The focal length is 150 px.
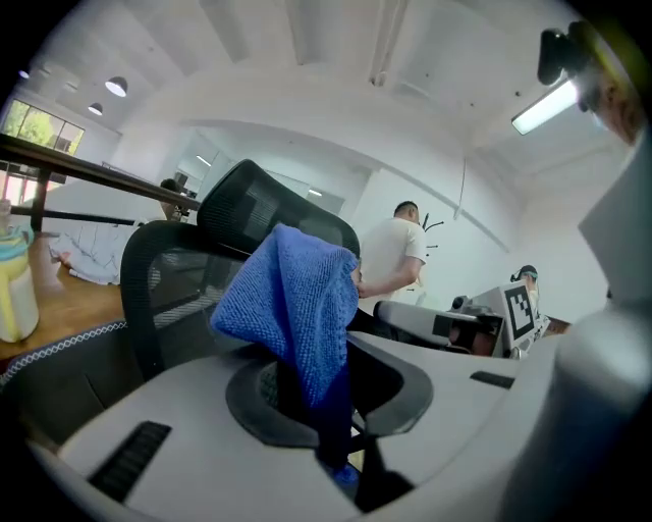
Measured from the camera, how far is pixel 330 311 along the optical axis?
0.256ft

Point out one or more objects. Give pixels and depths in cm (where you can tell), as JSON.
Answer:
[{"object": "chair", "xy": [173, 269]}, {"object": "blue cloth", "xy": [292, 306], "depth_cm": 7.2}]

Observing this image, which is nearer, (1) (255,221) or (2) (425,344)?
(2) (425,344)

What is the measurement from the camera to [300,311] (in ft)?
0.23

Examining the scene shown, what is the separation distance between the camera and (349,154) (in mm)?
1525

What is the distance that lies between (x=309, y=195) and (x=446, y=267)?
323.1 centimetres

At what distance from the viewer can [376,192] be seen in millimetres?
1491

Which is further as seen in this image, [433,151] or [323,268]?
[433,151]

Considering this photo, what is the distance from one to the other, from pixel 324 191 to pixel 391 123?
84.07 inches

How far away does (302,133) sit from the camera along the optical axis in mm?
1426

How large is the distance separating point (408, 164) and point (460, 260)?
126.3 cm

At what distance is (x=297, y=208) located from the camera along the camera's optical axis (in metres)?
0.33

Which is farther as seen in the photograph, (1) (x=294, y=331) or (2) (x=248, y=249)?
(2) (x=248, y=249)

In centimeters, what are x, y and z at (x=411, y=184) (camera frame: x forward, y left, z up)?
(146.1, -94.9, 81.9)

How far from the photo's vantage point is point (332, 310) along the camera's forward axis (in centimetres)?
7.8

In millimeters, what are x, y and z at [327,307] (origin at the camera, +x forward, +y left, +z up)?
(79, -2, -26)

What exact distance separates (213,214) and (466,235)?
2.26m

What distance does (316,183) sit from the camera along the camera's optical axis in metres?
3.35
